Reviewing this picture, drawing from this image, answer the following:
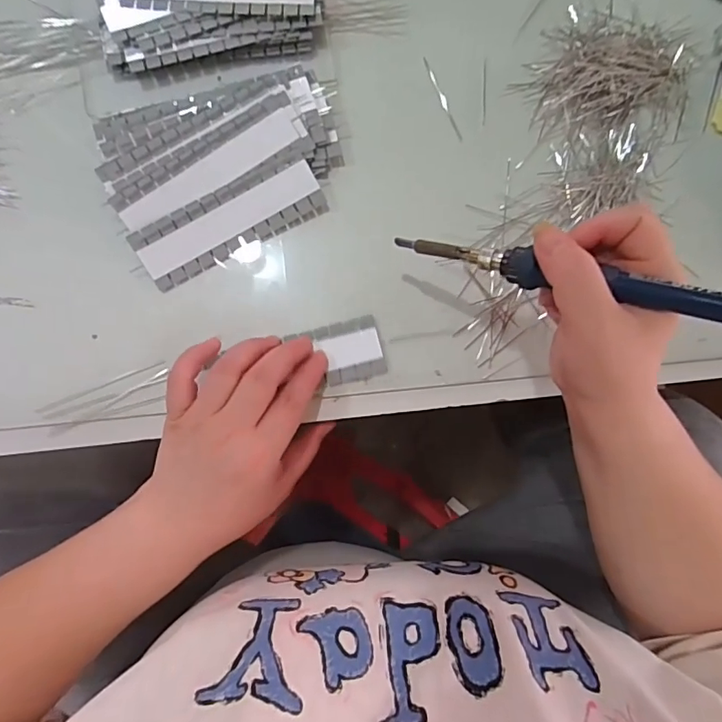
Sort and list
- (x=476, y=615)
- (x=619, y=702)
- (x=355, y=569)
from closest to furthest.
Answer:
(x=619, y=702) < (x=476, y=615) < (x=355, y=569)

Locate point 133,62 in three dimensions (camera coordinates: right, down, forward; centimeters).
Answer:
(-14.8, -19.5, 33.7)

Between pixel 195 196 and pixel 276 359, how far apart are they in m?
0.124

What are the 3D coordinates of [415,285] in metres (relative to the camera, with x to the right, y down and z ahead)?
(0.039, -0.052, 0.351)

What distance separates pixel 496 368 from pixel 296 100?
0.224 m

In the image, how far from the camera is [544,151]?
35.8 centimetres

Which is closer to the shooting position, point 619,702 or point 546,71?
point 619,702

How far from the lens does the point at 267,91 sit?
13.02 inches

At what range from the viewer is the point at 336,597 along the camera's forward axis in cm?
28.2

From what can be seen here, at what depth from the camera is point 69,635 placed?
29.4 cm

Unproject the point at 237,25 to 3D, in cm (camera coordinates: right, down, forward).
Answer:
(-8.1, -22.3, 34.1)

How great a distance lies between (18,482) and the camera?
380mm

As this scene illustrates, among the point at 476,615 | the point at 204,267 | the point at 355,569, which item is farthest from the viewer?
the point at 204,267

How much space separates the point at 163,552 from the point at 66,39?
1.118 ft

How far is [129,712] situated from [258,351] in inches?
7.59

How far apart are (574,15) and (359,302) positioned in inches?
10.17

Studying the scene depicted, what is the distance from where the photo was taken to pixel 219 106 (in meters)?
0.328

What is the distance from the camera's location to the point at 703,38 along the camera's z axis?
14.56 inches

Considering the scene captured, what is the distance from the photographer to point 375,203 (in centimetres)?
35.3

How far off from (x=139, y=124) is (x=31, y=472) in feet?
0.873

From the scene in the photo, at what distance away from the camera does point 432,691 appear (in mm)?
245

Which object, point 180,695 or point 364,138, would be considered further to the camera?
point 364,138
